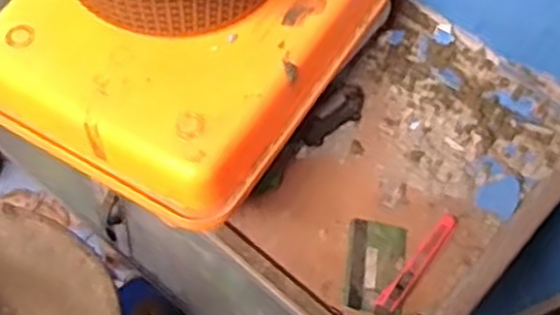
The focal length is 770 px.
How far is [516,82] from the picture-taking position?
0.781m

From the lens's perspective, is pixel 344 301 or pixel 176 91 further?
pixel 344 301

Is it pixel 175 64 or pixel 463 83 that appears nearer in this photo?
pixel 175 64

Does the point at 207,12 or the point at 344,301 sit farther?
the point at 344,301

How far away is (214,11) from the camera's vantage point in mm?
595

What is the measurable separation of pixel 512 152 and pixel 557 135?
0.048m

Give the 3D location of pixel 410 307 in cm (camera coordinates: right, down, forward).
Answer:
(11.8, 13.7, 70.5)

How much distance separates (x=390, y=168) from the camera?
751 millimetres

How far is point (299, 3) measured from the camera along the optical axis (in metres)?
0.642

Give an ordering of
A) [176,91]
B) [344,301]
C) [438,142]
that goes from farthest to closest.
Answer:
1. [438,142]
2. [344,301]
3. [176,91]

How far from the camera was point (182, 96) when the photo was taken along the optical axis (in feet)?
1.922

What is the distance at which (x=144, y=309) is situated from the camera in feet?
3.937

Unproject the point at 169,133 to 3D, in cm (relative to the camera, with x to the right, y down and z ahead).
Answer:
(-8.2, -1.8, 57.3)

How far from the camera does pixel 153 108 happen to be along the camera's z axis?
0.581m

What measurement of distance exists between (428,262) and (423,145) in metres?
0.123

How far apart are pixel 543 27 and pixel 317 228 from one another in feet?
0.890

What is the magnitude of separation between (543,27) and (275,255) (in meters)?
0.317

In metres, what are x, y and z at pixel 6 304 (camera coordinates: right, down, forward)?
(-0.299, 0.160, 0.808)

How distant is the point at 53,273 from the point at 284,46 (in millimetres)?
368

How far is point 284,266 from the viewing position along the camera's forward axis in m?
0.685

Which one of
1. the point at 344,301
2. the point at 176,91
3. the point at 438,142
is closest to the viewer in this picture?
the point at 176,91

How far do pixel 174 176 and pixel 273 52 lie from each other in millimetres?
127

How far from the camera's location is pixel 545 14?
2.355 feet
